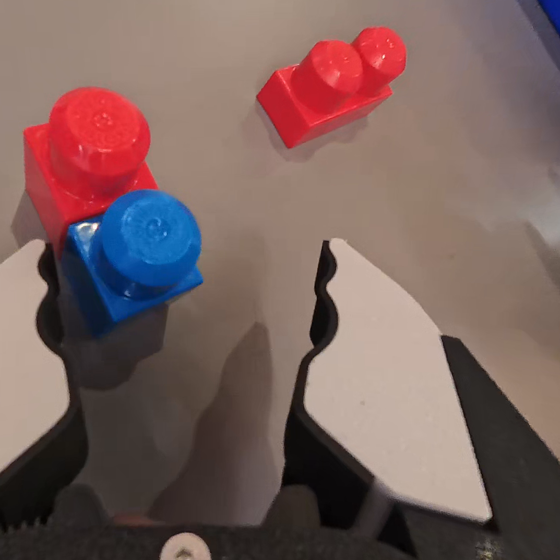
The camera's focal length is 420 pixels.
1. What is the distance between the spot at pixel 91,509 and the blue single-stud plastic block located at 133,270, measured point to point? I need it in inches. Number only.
2.3
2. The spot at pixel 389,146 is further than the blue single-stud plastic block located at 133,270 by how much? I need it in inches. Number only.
5.8
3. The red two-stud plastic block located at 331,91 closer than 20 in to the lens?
Yes
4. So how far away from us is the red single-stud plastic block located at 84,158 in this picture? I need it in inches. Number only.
3.9
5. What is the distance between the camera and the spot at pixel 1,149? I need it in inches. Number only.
5.3
